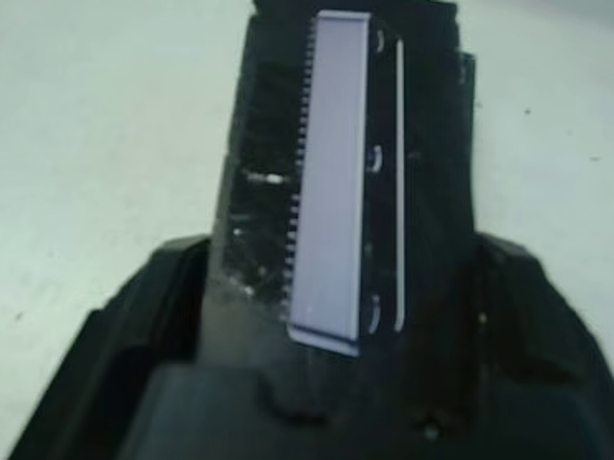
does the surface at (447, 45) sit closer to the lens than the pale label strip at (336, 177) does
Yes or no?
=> no
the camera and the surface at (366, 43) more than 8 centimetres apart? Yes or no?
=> yes
